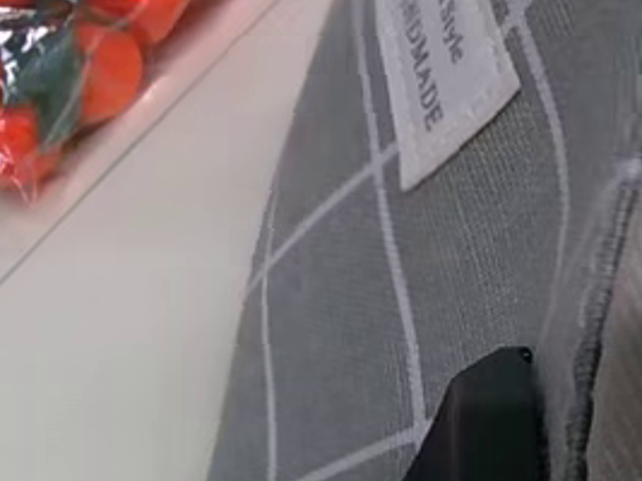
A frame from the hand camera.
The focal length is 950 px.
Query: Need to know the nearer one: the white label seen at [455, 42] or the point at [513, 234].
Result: the point at [513, 234]
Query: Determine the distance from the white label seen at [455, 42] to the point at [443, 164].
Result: approx. 0.018m
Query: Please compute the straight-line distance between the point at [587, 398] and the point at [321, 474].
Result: approx. 0.072m
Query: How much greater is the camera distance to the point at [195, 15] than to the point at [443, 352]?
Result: approx. 0.244m
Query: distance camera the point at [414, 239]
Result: approx. 0.130m
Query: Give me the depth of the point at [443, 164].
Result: approx. 0.128m
